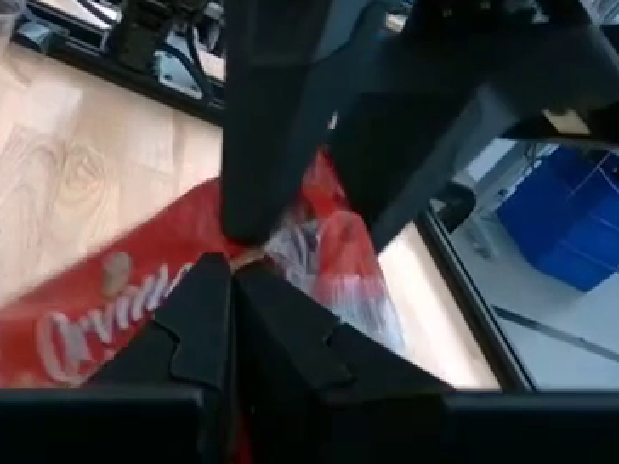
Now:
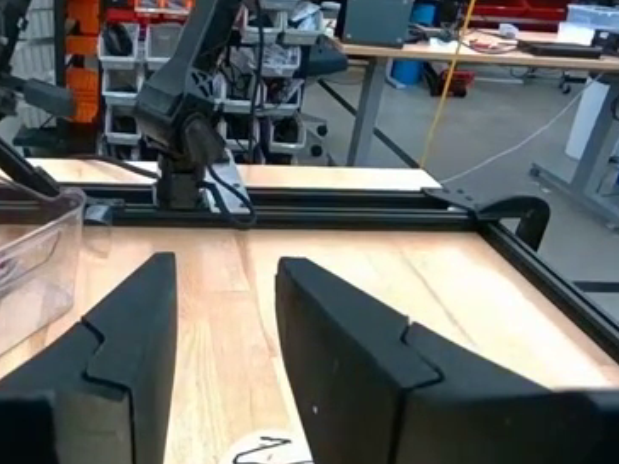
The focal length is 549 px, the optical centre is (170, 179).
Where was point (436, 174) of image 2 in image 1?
hidden
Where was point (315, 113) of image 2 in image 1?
hidden
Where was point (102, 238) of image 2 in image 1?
[30, 63]
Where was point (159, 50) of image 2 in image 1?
out of view
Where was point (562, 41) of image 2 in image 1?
hidden
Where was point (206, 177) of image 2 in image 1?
[168, 41]
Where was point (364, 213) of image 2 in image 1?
hidden
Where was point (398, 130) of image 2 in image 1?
hidden
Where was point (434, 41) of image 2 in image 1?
hidden
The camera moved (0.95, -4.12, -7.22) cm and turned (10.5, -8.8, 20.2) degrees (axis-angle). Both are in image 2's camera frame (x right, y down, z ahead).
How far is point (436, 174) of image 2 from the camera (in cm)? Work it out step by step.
Match in image 1: hidden, so can't triangulate
Depth ≈ 279.9 cm
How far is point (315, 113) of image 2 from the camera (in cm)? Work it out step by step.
Match in image 1: hidden, so can't triangulate
Depth ≈ 351.9 cm
